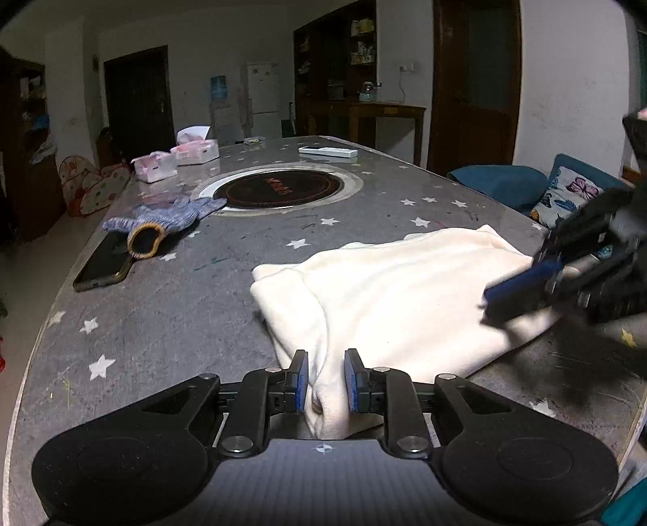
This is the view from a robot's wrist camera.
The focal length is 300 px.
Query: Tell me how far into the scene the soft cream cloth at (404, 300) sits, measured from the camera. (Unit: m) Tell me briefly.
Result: 0.20 m from the camera.
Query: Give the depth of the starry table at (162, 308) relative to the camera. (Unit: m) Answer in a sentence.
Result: The starry table at (162, 308) sits about 0.24 m away.
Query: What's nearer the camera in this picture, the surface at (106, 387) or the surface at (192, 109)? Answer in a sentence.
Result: Pretty sure it's the surface at (106, 387).
